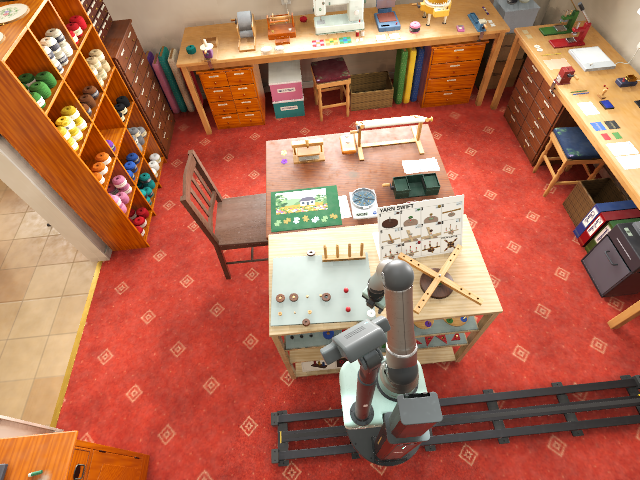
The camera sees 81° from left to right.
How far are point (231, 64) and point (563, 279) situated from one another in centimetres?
309.6

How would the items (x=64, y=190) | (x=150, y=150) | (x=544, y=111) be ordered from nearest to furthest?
(x=64, y=190), (x=544, y=111), (x=150, y=150)

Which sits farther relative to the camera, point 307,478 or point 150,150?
point 150,150

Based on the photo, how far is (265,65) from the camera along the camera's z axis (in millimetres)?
3890

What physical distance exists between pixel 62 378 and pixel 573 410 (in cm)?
317.4

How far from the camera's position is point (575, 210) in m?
2.885

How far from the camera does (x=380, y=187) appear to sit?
225.1cm

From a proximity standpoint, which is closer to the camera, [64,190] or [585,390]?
[585,390]

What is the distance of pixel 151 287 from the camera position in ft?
9.317

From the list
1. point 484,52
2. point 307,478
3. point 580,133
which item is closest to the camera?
point 307,478

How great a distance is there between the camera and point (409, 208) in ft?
5.882

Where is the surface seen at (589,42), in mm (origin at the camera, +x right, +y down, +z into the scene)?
(2108, -1545, 2956)

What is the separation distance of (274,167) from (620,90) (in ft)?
8.009

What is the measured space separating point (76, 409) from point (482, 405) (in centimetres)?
250.1

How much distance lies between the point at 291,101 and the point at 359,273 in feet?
7.976

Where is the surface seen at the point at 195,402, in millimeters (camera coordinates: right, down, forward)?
(-776, 1013, 2356)

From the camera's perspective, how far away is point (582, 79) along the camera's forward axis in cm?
270.4

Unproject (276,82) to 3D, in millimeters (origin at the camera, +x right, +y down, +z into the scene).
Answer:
(-407, -1474, 3536)

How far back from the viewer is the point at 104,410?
7.753 ft

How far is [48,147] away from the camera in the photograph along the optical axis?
2.167 meters

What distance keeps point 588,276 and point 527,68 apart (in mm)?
1776

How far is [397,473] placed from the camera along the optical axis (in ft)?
6.821

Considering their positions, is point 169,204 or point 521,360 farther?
point 169,204
